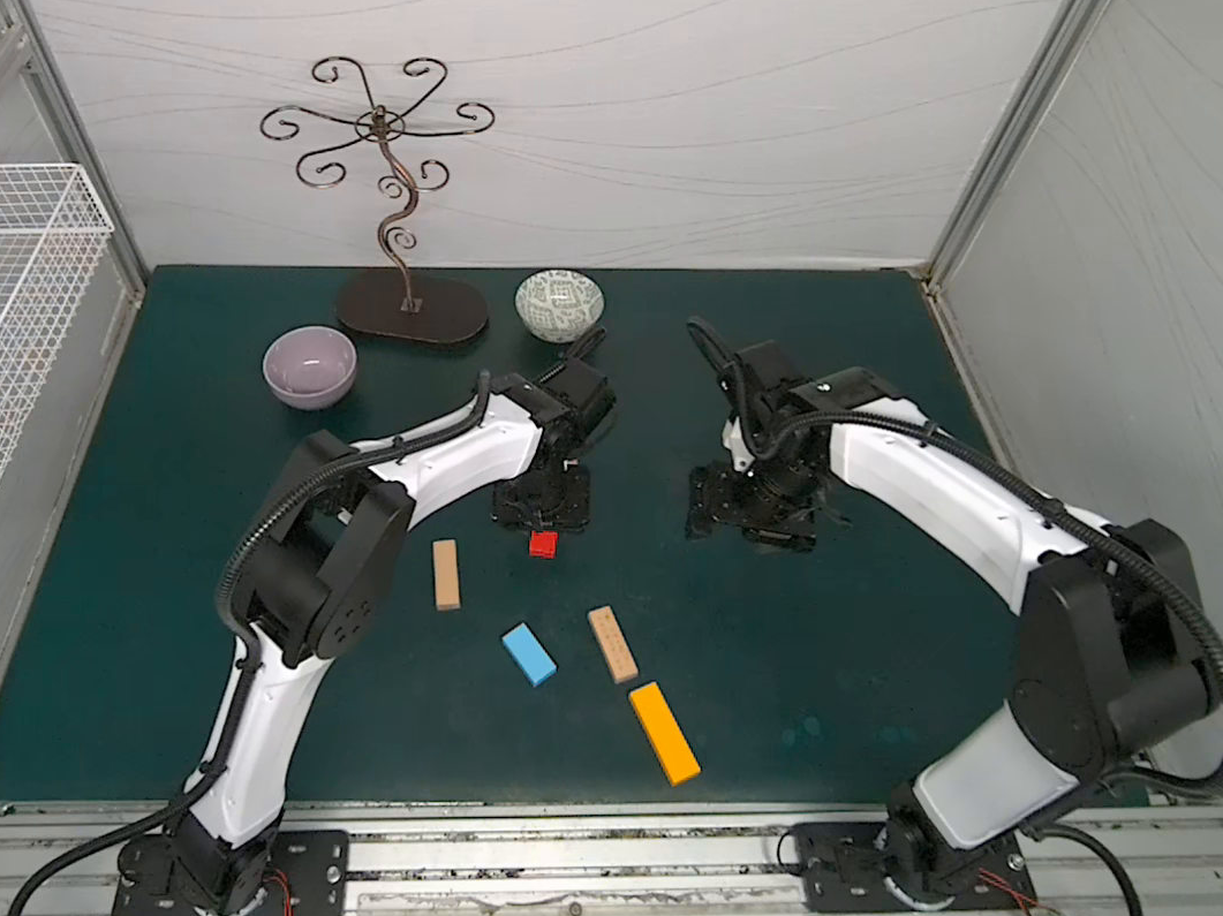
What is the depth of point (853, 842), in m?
0.763
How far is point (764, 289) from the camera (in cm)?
116.3
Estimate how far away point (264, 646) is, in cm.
57.4
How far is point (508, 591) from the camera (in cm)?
93.4
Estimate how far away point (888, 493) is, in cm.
59.6
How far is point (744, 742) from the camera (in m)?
0.830
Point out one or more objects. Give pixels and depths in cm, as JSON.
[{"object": "right natural wood block", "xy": [621, 666], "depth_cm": 86.4}, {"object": "yellow block", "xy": [678, 763], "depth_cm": 80.8}, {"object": "blue block", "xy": [531, 657], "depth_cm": 87.2}, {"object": "aluminium base rail", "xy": [440, 871], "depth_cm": 76.2}, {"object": "purple bowl", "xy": [310, 365], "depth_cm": 109.1}, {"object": "patterned white green bowl", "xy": [557, 305], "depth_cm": 118.9}]
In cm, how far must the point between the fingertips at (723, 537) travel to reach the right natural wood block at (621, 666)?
16.9
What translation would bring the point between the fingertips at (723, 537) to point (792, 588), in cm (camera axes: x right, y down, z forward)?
8.4, 6.3, 3.4
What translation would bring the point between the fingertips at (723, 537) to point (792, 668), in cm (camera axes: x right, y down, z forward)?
7.3, 13.8, 0.3
